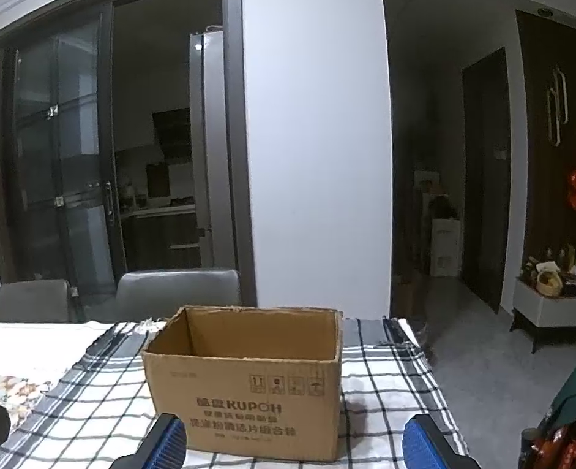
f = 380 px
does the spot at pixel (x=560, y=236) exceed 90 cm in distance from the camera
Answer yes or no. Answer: yes
